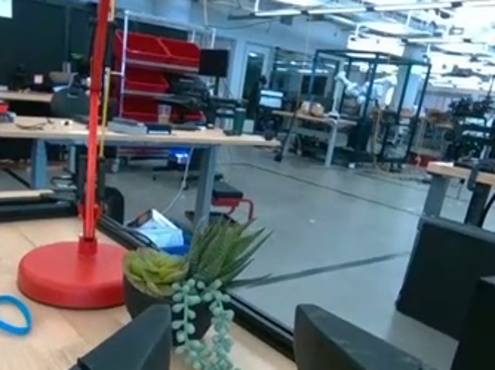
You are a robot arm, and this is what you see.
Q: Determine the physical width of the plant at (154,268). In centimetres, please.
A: 5.7
